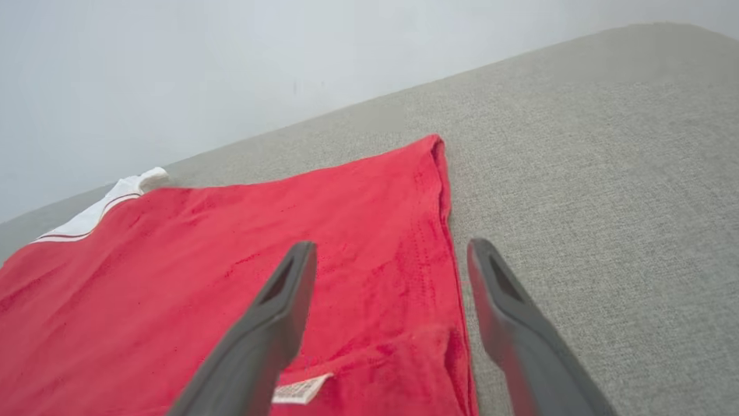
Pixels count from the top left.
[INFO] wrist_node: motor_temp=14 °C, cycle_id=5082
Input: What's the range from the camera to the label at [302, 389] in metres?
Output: 0.149
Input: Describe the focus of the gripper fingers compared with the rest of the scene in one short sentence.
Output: The gripper fingers in the foreground are blurry, while the cloth and surface behind them are sharper.
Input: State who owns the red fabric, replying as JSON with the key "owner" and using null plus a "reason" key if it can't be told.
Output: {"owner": null, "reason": "The photo doesn't show who owns the fabric."}
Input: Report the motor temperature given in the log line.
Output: 14 °C
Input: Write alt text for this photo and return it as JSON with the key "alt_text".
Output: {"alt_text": "Two dark gripper fingers in front of a piece of red cloth with a white edge, lying on a grey textured surface."}
